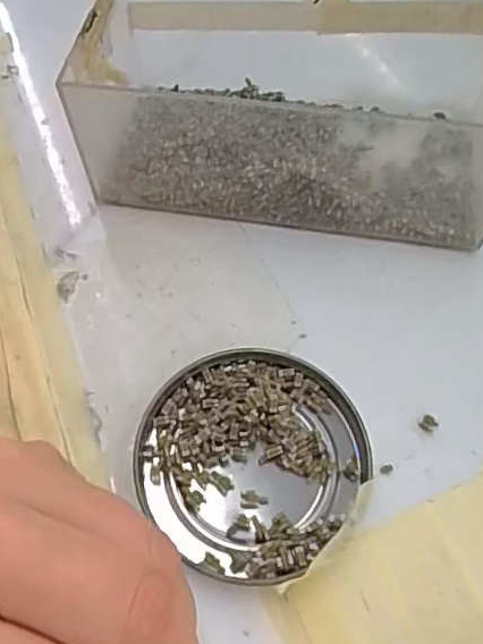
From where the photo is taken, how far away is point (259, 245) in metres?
0.29

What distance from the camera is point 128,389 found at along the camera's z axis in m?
0.25

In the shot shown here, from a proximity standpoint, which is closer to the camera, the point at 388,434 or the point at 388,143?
the point at 388,434

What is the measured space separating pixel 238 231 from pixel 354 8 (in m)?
0.11

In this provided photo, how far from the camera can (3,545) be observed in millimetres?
128

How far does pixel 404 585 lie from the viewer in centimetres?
21.8

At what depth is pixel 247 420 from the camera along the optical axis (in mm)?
238

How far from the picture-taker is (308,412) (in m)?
0.24

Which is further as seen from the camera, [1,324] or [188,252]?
[188,252]

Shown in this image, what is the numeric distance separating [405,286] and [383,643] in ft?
0.43

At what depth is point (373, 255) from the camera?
281 mm

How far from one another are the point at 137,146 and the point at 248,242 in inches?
2.93

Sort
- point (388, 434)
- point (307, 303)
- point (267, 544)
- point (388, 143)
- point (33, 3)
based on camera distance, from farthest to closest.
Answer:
1. point (33, 3)
2. point (388, 143)
3. point (307, 303)
4. point (388, 434)
5. point (267, 544)

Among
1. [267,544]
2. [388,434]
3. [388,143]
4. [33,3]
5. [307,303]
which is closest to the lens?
[267,544]

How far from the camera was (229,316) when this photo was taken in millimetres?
268

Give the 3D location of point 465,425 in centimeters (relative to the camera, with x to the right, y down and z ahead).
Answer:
(8.2, 3.7, 24.5)

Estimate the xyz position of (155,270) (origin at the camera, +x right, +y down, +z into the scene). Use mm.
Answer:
(-37, -23, 279)

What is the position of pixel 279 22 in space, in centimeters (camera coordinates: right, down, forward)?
(1.8, -13.9, 29.2)

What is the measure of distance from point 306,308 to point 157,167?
0.10 m

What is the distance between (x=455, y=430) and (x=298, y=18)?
190mm

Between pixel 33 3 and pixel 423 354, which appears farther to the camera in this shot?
pixel 33 3

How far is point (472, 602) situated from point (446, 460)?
1.77 inches

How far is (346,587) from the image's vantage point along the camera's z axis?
0.715 ft
